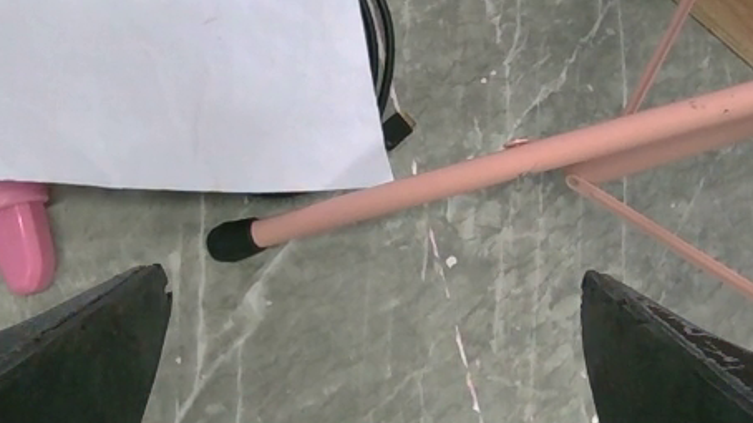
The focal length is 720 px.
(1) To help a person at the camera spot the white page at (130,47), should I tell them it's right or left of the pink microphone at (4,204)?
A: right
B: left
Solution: A
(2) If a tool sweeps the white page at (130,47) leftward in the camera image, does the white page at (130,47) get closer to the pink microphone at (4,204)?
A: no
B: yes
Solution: B
